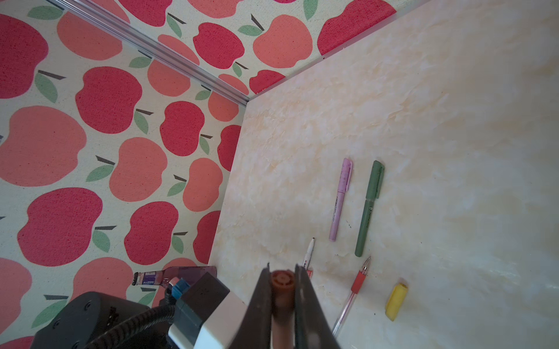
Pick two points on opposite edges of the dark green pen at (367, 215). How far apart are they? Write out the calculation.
Actual size ≈ 13.7 cm
Opposite edges: (358, 256), (379, 162)
Apparent size = √((379 − 358)² + (256 − 162)²) = 96 px
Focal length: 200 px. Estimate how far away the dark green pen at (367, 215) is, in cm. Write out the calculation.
Depth = focal length × actual size ÷ apparent size = 200 × 13.7 ÷ 96 = 28.5 cm
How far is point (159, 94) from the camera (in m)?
0.655
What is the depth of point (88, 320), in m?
0.161
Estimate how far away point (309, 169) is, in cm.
42.7
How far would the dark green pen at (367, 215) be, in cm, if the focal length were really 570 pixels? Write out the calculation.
Depth = focal length × actual size ÷ apparent size = 570 × 13.7 ÷ 96 = 81.3 cm
